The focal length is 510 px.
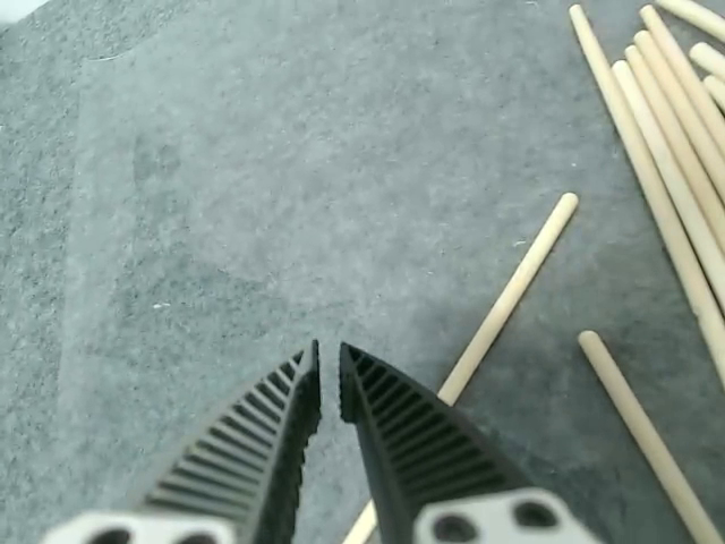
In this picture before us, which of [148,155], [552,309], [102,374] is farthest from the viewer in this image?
[148,155]

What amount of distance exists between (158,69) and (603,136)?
241 mm

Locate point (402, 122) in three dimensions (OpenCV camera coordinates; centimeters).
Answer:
(1.8, -6.2, 21.3)

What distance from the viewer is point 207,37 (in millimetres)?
286

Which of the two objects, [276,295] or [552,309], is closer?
[552,309]

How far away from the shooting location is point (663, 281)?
0.506 feet

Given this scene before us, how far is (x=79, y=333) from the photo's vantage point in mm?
242

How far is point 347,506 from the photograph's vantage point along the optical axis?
16.6cm

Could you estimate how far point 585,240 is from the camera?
0.548 ft

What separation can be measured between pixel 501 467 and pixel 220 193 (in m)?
0.191

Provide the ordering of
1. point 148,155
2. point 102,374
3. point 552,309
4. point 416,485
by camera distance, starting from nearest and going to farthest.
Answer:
point 416,485 < point 552,309 < point 102,374 < point 148,155

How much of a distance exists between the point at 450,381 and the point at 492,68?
12.6 cm

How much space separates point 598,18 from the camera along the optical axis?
195 millimetres

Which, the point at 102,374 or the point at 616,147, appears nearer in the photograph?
the point at 616,147

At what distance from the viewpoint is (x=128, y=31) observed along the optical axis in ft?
1.055

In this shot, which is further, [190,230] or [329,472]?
[190,230]

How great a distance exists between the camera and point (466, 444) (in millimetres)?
91

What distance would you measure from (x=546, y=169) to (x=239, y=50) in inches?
6.99

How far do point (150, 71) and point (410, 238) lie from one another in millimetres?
203

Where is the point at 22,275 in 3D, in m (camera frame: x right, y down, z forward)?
(-0.181, 0.002, 0.275)

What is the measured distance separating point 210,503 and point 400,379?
0.047 m

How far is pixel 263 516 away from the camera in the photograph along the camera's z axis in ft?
0.254

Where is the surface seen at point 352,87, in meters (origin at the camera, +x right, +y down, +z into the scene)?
(-0.003, -0.083, 0.231)
